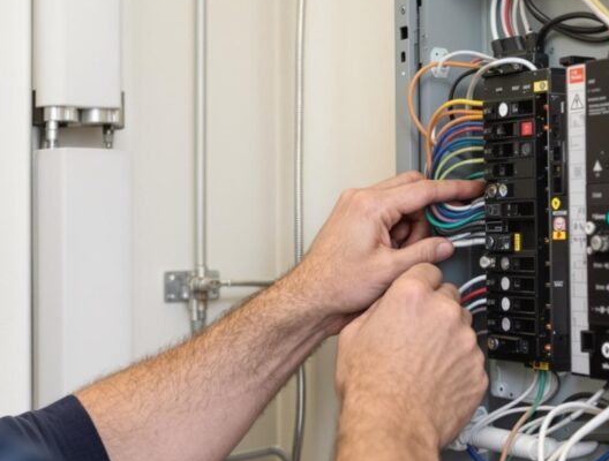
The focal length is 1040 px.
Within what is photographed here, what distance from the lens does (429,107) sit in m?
1.39

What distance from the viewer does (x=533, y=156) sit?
1.18 meters

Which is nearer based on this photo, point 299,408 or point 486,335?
point 486,335

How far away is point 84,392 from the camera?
1.23 metres

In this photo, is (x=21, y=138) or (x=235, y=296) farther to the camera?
(x=235, y=296)

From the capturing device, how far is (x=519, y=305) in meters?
1.20

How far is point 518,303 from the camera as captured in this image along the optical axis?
1.20 meters

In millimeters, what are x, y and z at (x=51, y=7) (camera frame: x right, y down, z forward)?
(-372, -328, 1511)

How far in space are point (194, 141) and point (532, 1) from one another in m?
0.65

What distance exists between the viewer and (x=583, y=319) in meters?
1.15

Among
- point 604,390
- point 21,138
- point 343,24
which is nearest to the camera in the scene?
point 604,390

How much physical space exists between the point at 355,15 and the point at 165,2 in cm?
32

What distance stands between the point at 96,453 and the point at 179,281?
619 millimetres

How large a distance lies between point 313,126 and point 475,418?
723mm

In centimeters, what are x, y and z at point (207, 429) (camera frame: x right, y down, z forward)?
(-12, 24, 126)

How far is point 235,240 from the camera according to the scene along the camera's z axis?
73.0 inches

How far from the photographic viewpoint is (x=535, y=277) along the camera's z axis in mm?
1177

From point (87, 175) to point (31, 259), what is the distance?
0.51ft

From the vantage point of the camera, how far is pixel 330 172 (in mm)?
1820

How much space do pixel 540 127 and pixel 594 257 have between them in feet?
0.52

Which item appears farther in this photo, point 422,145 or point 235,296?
point 235,296

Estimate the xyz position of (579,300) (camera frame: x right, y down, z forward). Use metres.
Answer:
(0.30, 0.08, 1.15)

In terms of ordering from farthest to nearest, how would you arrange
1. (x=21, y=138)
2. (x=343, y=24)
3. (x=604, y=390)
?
1. (x=343, y=24)
2. (x=21, y=138)
3. (x=604, y=390)
